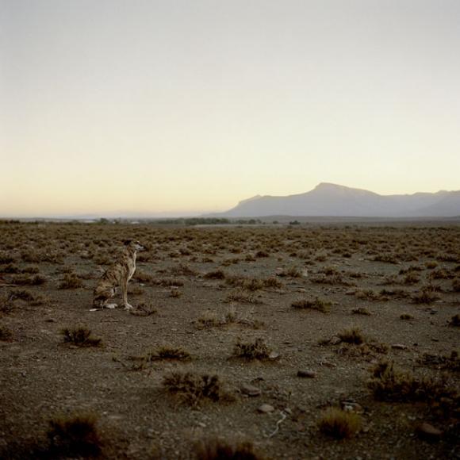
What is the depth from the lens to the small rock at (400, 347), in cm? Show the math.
Opposite edges: (390, 347), (407, 347)
Actual size across the view ≈ 30.4 cm
Size in the image = 407 − 390 = 17 px
Focal length ≈ 370 px
Distance from the camera = focal length × actual size ÷ size in the image = 370 × 30.4 ÷ 17 = 661.6 cm
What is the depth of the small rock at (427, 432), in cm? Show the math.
Opposite edges: (417, 426), (441, 438)
Actual size across the view ≈ 28.2 cm
Size in the image = √((441 − 417)² + (438 − 426)²) = 27 px
Distance from the camera = focal length × actual size ÷ size in the image = 370 × 28.2 ÷ 27 = 386.4 cm
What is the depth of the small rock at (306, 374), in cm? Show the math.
Opposite edges: (296, 373), (315, 375)
Actual size across the view ≈ 28.7 cm
Size in the image = √((315 − 296)² + (375 − 373)²) = 19 px
Distance from the camera = focal length × actual size ÷ size in the image = 370 × 28.7 ÷ 19 = 558.9 cm
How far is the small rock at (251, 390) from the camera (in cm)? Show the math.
Opposite edges: (240, 386), (260, 395)
Actual size across the view ≈ 29.0 cm
Size in the image = √((260 − 240)² + (395 − 386)²) = 22 px
Distance from the camera = focal length × actual size ÷ size in the image = 370 × 29.0 ÷ 22 = 487.7 cm
